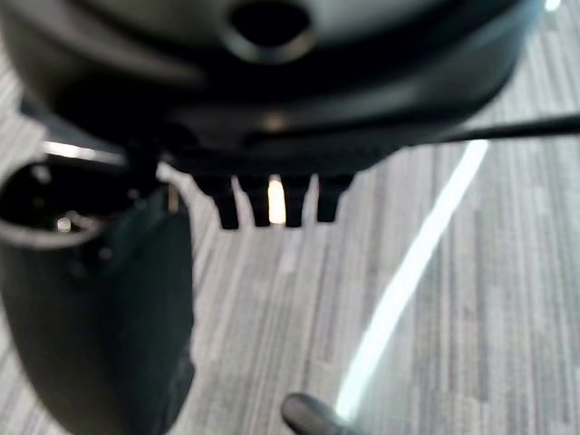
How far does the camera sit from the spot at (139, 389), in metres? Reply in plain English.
The spot at (139, 389) lies at roughly 0.076 m from the camera.
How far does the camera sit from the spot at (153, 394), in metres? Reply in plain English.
The spot at (153, 394) lies at roughly 0.082 m from the camera.
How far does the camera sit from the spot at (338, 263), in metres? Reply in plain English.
The spot at (338, 263) lies at roughly 0.657 m from the camera.
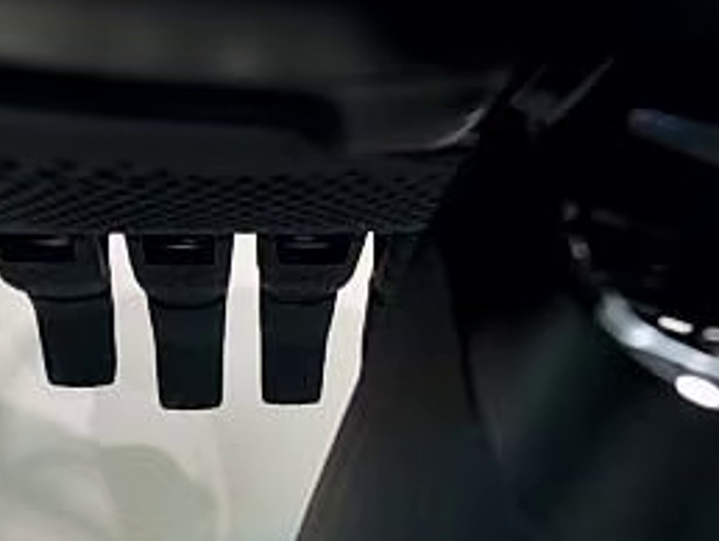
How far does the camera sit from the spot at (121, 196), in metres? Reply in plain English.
The spot at (121, 196) lies at roughly 0.079 m from the camera.
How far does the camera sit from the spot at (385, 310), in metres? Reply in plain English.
The spot at (385, 310) lies at roughly 0.075 m from the camera.
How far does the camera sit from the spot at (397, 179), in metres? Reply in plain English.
The spot at (397, 179) lies at roughly 0.078 m from the camera.
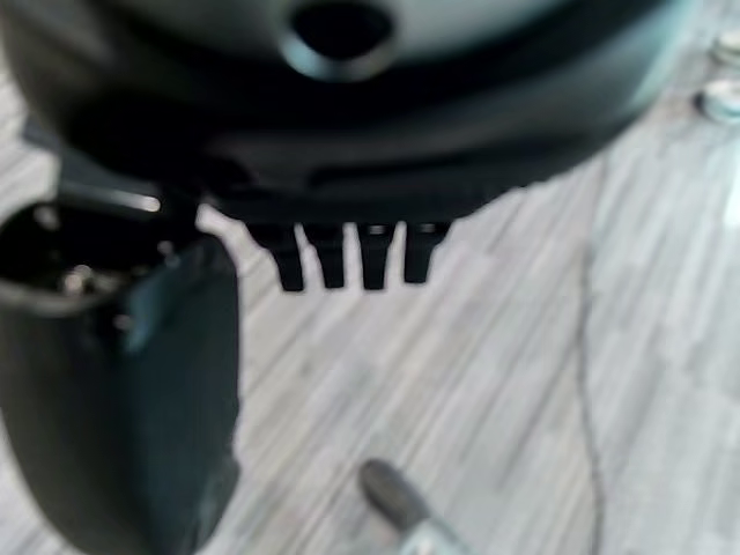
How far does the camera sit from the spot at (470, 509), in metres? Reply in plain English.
The spot at (470, 509) lies at roughly 0.614 m from the camera.
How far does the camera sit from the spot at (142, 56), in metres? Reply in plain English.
The spot at (142, 56) lies at roughly 0.043 m from the camera.
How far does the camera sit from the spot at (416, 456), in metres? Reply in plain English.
The spot at (416, 456) lies at roughly 0.634 m from the camera.
